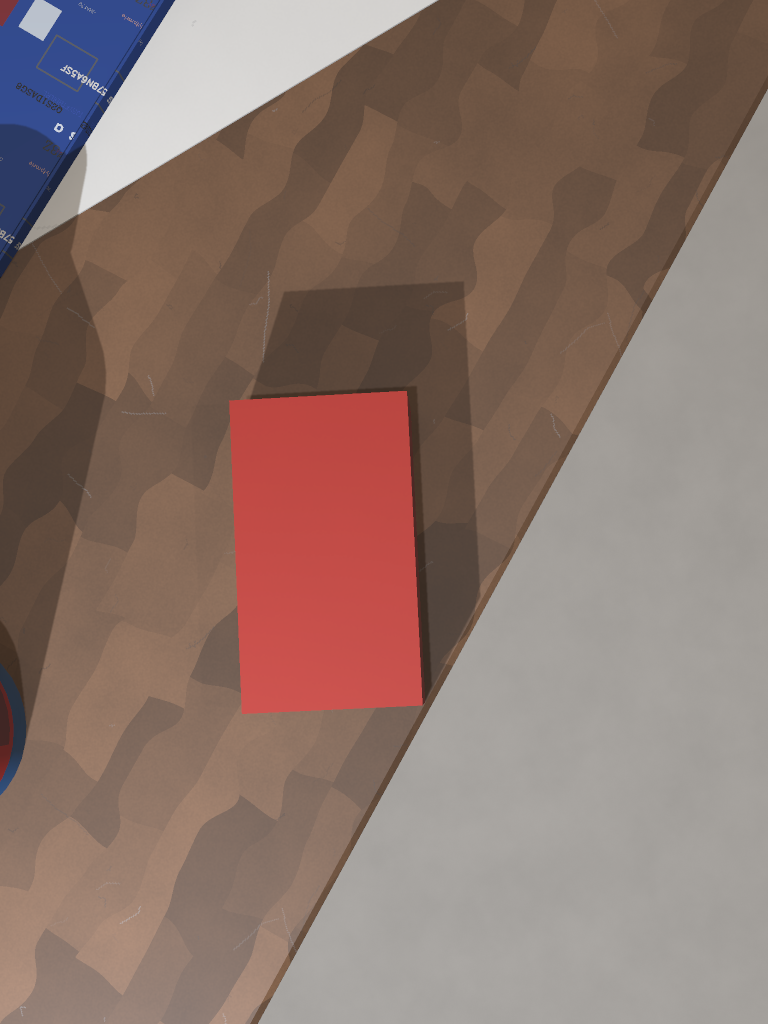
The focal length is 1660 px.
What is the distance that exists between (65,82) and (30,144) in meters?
0.02

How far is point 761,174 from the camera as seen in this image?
145.4 cm

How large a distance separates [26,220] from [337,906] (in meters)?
0.99

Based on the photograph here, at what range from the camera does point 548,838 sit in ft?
4.64

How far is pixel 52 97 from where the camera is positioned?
52.4cm

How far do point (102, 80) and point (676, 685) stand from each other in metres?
1.00

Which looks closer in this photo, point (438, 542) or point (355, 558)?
point (355, 558)

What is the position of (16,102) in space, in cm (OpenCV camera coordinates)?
(-11.6, -12.9, 52.4)

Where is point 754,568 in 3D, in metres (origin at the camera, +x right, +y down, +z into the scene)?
(0.318, 0.048, 1.426)

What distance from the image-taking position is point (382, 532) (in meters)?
0.48

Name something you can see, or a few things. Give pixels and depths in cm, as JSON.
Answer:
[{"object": "block", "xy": [326, 553], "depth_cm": 48.4}]

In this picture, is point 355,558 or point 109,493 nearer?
point 355,558

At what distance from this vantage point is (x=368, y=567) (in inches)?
19.01

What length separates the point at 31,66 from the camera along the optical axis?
525mm

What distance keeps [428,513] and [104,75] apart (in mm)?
172

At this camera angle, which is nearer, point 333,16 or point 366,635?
point 366,635

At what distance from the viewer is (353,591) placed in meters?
0.48

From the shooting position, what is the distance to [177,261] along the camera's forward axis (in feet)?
1.73
